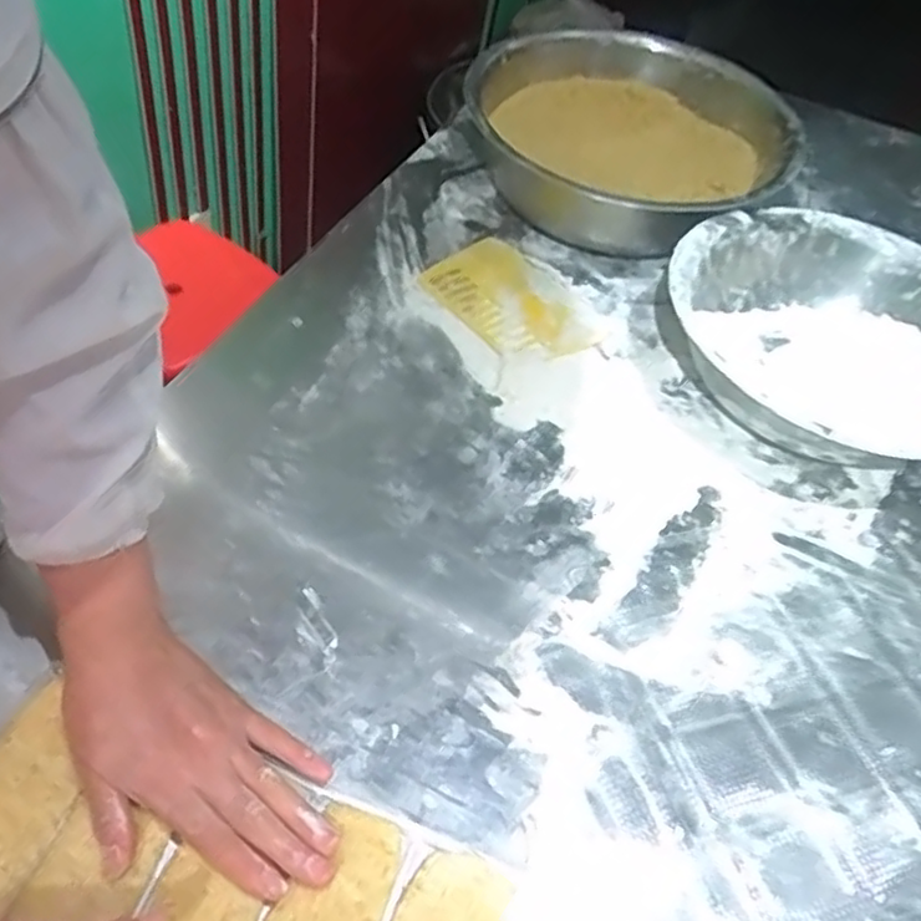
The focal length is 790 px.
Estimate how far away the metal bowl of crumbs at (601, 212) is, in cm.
82.0
